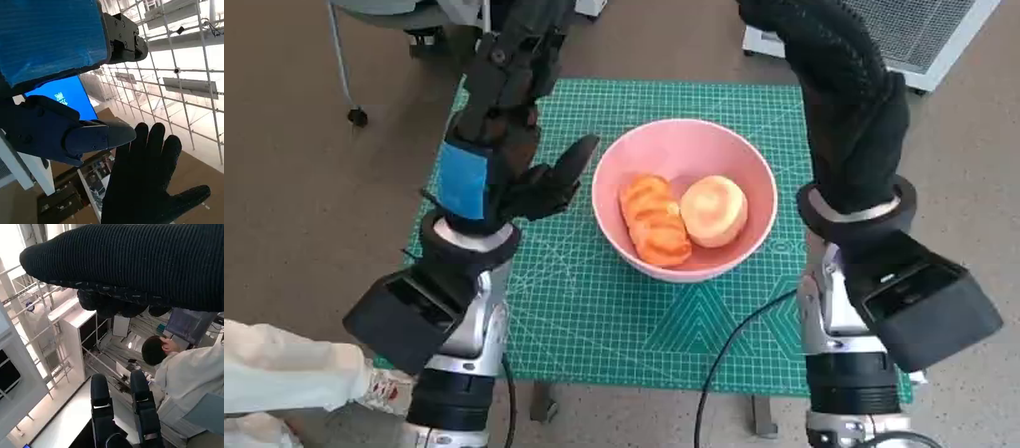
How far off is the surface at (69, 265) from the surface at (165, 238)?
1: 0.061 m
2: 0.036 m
2: 0.036 m
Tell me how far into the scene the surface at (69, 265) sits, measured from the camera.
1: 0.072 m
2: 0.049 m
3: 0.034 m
1: 0.072 m
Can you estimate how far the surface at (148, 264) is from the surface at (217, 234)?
0.019 m.
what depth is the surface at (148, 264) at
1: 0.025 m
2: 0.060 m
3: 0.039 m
2: 0.060 m
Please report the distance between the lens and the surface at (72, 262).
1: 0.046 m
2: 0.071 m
2: 0.071 m
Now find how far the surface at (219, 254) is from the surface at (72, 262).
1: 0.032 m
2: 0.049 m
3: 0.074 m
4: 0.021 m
2: 0.049 m
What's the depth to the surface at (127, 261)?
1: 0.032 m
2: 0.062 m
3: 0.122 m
2: 0.062 m
